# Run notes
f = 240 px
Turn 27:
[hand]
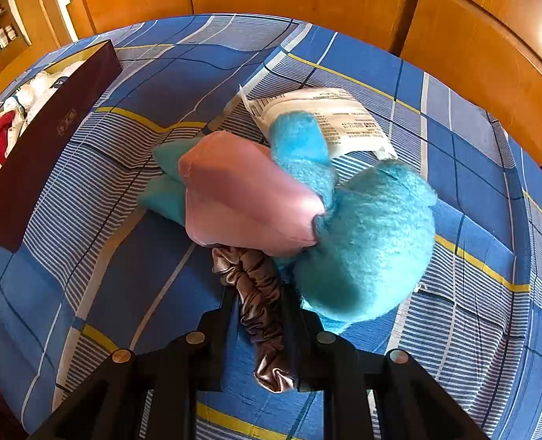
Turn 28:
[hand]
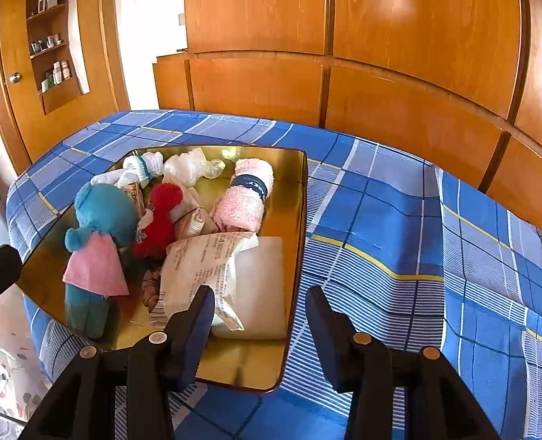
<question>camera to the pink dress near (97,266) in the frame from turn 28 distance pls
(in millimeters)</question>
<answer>168 mm</answer>
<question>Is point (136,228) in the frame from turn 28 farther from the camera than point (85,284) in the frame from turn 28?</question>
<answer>yes</answer>
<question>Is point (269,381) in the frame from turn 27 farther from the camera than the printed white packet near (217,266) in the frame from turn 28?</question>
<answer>no</answer>
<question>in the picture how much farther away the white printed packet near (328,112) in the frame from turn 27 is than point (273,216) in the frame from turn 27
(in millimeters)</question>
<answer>65 mm</answer>
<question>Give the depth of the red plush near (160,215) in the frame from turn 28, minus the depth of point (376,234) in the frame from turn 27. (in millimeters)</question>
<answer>133 mm</answer>
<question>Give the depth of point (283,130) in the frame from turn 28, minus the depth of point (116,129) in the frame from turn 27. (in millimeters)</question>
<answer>281 mm</answer>
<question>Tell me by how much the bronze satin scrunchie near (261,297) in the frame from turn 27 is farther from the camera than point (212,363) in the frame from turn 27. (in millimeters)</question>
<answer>42 mm</answer>
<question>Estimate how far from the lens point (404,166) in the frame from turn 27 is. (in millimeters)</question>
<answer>83 mm</answer>
